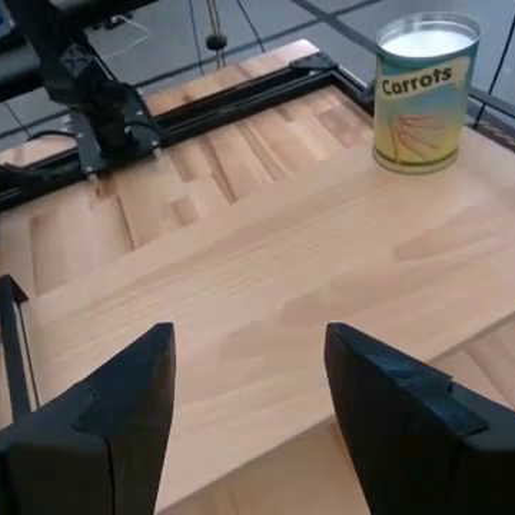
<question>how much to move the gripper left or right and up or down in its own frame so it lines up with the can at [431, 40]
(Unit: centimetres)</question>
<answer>14.0 cm right, 8.6 cm up</answer>
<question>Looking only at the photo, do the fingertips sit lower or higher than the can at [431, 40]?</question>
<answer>lower</answer>
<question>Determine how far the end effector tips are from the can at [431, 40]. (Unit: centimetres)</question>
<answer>30.3 cm</answer>
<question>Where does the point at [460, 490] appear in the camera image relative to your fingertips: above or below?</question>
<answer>below</answer>
